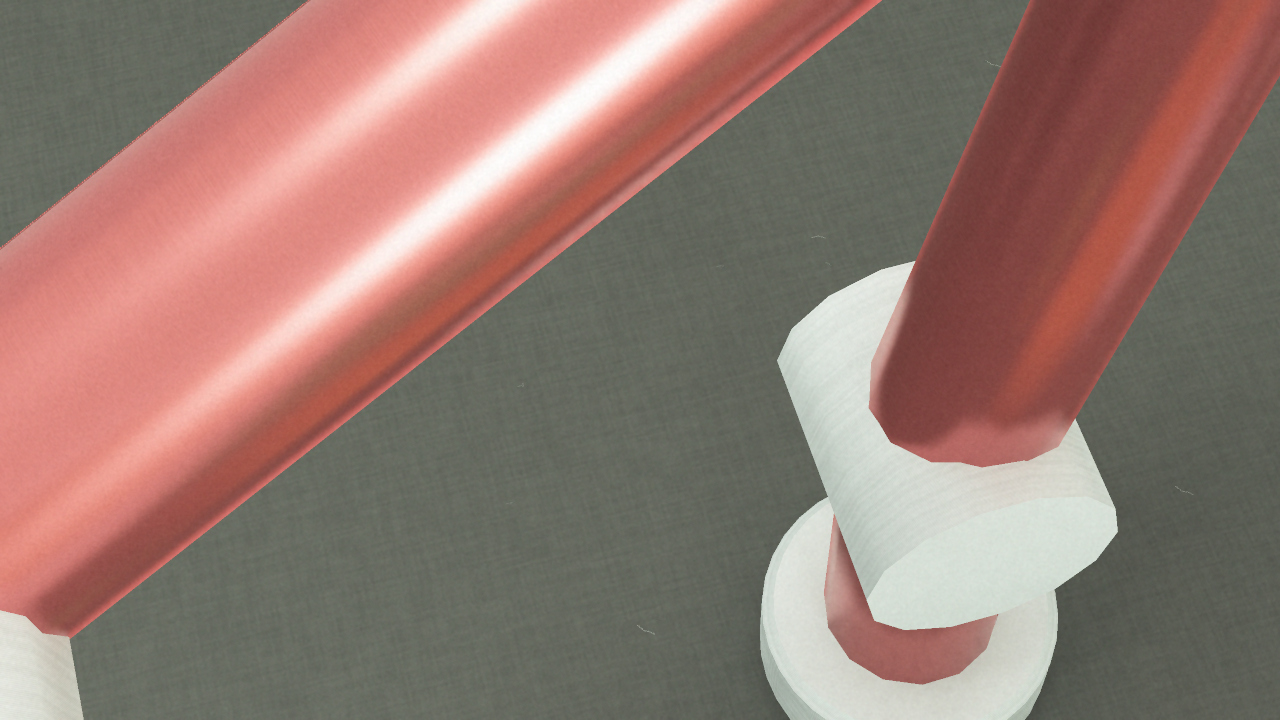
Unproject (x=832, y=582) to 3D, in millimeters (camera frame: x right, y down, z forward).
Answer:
(66, 76, 780)

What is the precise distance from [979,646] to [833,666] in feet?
0.168

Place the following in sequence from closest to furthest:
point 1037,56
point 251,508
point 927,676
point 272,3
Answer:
point 1037,56
point 927,676
point 251,508
point 272,3

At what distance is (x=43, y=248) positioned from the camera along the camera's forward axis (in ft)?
1.254

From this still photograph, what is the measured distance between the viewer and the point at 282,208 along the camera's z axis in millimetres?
370

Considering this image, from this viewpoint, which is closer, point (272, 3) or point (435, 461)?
point (435, 461)

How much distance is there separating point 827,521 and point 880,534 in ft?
0.517

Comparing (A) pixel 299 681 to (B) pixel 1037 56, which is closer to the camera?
(B) pixel 1037 56

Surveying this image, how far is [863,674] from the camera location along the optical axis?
2.615 ft

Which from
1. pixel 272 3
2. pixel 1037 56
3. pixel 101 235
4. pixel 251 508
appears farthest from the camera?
pixel 272 3

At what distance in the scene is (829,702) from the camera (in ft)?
2.598

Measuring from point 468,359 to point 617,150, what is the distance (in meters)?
0.531

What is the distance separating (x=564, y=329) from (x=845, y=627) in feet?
0.629

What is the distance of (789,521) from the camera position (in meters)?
0.867

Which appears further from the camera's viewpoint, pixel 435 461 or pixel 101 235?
pixel 435 461

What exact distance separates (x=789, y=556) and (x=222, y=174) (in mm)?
475

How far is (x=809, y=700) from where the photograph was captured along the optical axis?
0.795 metres

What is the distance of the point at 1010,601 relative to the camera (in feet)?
2.349

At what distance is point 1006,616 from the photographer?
80.7cm

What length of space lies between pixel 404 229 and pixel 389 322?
0.018 meters

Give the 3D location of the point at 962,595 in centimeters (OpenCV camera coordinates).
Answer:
(9.9, 7.2, 70.0)

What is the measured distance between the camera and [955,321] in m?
0.618

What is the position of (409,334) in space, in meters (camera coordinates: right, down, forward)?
(-0.039, -0.004, 0.386)
